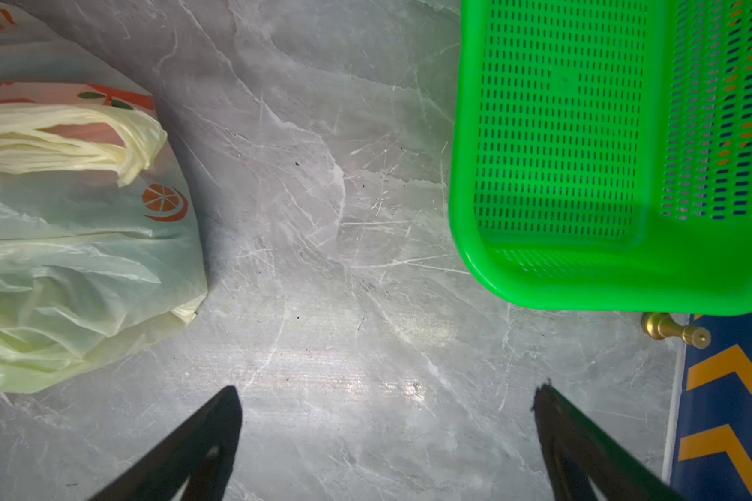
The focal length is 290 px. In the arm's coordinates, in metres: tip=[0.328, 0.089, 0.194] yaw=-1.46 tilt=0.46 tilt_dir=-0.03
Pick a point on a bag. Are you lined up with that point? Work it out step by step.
Bag: pixel (98, 278)
Where the gripper would land: (373, 289)
Error right in the picture ≈ -0.187 m
Error up in the picture ≈ 0.022 m
Picture right, in the arm's axes = (cos(yaw), sin(yaw)) = (cos(-1.46), sin(-1.46)) = (0.111, -0.994)
Picture up, in the arm's axes = (-sin(yaw), cos(yaw)) = (0.994, 0.111)
Move = error right · picture right + error up · picture up = -0.187 · (0.111, -0.994) + 0.022 · (0.994, 0.111) = (0.001, 0.188) m
Goal = tip + move = (0.328, 0.089) + (0.001, 0.188) = (0.329, 0.277) m
Length of the move = √(0.001² + 0.188²) = 0.188 m
Lined up (within 0.02 m)? 0.188 ≥ 0.02, so no
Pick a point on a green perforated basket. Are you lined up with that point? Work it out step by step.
Green perforated basket: pixel (630, 196)
Where the gripper would land: (373, 289)
Error right in the picture ≈ 0.258 m
Error up in the picture ≈ 0.084 m
Picture right, in the arm's axes = (cos(yaw), sin(yaw)) = (cos(-1.46), sin(-1.46)) = (0.111, -0.994)
Picture up, in the arm's axes = (-sin(yaw), cos(yaw)) = (0.994, 0.111)
Move = error right · picture right + error up · picture up = 0.258 · (0.111, -0.994) + 0.084 · (0.994, 0.111) = (0.112, -0.247) m
Goal = tip + move = (0.328, 0.089) + (0.112, -0.247) = (0.440, -0.158) m
Length of the move = √(0.112² + (-0.247)²) = 0.271 m
Lined up (within 0.02 m)? 0.271 ≥ 0.02, so no
